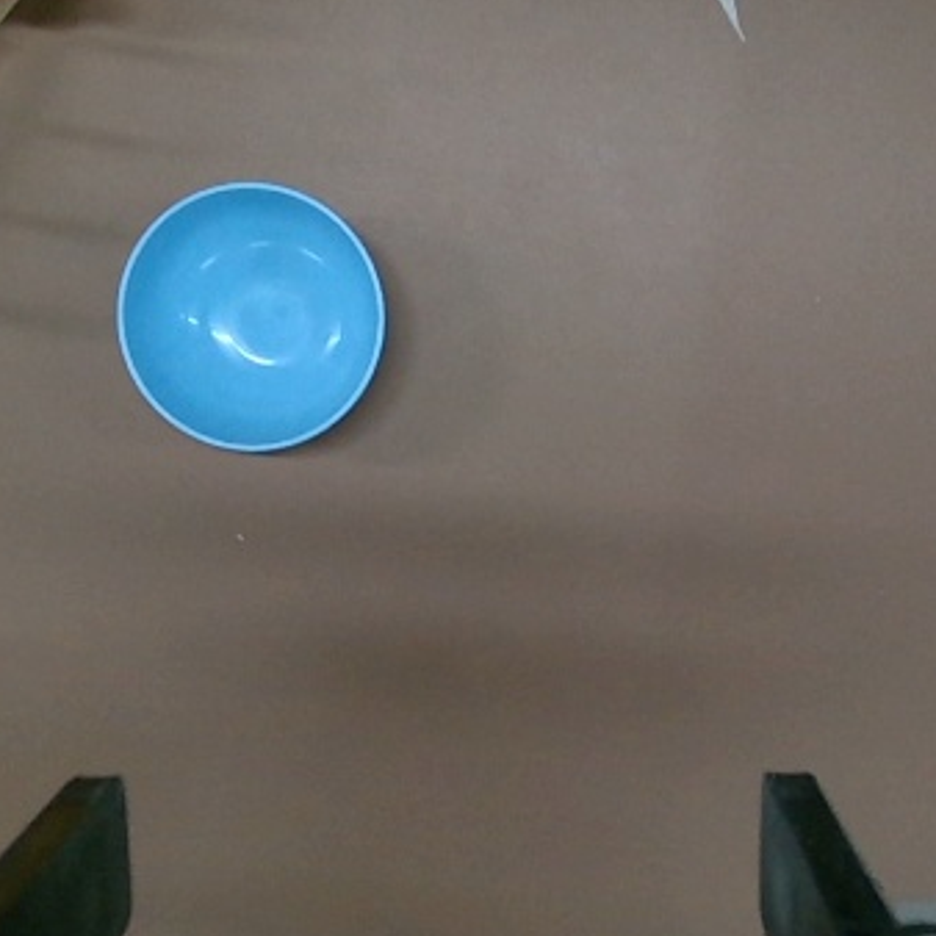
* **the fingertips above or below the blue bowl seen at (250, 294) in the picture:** below
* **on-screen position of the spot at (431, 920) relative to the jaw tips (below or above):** below
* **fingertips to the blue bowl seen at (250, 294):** left 13.1 centimeters, up 7.8 centimeters, forward 41.4 centimeters
